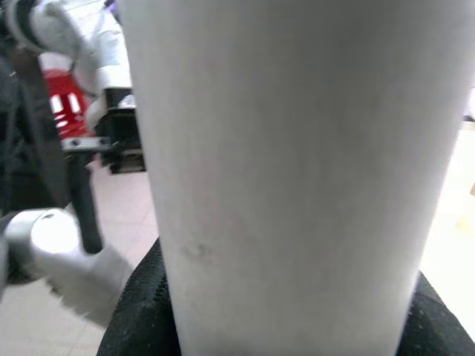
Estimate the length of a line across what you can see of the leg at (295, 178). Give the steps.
Actual span ≈ 5.1 cm
Edge pixels: (149, 178), (444, 178)
Apparent span = 444 − 149 = 295 px
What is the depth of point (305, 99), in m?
0.039
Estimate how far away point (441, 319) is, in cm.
6.1
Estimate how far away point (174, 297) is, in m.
0.061
